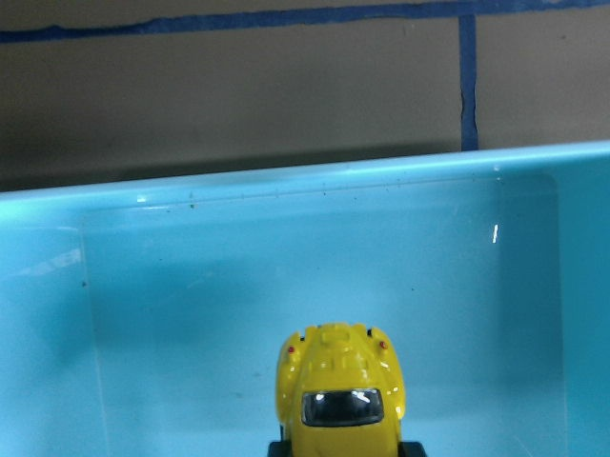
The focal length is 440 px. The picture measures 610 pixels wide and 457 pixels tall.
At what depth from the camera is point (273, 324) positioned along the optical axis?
28.6 centimetres

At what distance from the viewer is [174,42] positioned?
0.28 meters

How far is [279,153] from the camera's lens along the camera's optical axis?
0.28m

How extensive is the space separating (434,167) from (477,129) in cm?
11.9

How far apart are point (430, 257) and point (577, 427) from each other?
140mm

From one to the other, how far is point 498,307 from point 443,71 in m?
0.15

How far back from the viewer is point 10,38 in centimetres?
28.1

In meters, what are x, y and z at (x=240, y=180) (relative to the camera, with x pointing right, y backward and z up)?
(-0.028, -0.187, 0.020)

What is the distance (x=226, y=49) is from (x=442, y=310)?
21.5cm

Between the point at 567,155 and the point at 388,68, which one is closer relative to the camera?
the point at 567,155

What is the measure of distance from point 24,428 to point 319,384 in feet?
0.60

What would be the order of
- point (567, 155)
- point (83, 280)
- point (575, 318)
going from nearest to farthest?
point (567, 155)
point (575, 318)
point (83, 280)

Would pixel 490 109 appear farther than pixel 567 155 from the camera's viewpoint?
Yes

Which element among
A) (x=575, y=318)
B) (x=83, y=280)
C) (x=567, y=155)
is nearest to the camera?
(x=567, y=155)

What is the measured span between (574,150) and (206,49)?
0.21m

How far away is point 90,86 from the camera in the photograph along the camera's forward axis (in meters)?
0.28

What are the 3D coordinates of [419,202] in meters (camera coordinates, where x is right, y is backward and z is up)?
(0.071, -0.276, 0.016)

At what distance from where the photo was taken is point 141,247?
0.939 ft

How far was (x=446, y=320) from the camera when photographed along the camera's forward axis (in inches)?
11.07

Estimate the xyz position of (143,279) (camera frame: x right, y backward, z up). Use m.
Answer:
(-0.106, -0.288, -0.034)

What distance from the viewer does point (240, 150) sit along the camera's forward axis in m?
0.28

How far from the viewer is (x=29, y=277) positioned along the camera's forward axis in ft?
0.80
